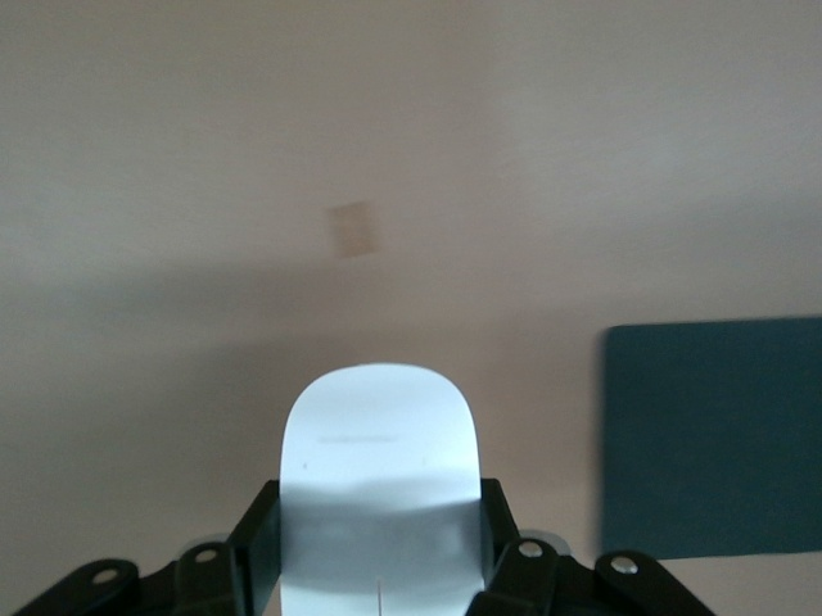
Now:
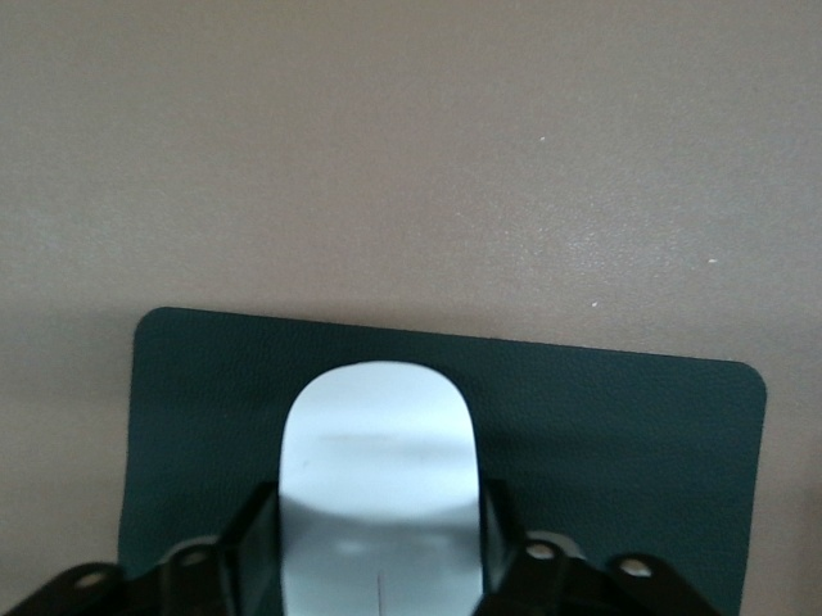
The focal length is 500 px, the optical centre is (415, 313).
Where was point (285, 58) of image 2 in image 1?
[679, 179]
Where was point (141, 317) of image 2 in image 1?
[606, 326]
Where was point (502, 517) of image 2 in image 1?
on the gripper
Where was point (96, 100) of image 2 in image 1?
[577, 214]
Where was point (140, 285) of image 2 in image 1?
[605, 309]
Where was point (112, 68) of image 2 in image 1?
[585, 196]
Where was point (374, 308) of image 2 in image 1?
[728, 303]
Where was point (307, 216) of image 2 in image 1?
[692, 261]
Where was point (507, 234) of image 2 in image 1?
[796, 256]
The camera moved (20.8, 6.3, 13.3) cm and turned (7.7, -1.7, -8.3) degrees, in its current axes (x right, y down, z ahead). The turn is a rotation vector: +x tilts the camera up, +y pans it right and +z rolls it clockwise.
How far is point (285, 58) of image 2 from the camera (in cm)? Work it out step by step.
In image 1: (679, 179)
Lens distortion: small
Without the rotation = (679, 179) rotated by (-7.7, 1.7, 8.3) degrees = (704, 287)
Shift in x = 704 - 285 = 419 px
Pixels from centre = 704 - 415 = 289 px
Depth = (focal length · move right - pixels from centre · move ahead) / shift = (500 · 20.8 - 289 · 13.3) / 419 = (10400 - 3843.7) / 419 = 6556.3 / 419 = 15.6 cm
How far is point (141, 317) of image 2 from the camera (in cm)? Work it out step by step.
In image 1: (606, 326)
Lens distortion: small
Without the rotation = (606, 326) rotated by (-7.7, 1.7, 8.3) degrees = (618, 424)
Shift in x = 618 - 141 = 477 px
Pixels from centre = 618 - 415 = 203 px
Depth = (focal length · move right - pixels from centre · move ahead) / shift = (500 · 20.8 - 203 · 13.3) / 477 = (10400 - 2699.9) / 477 = 7700.1 / 477 = 16.1 cm
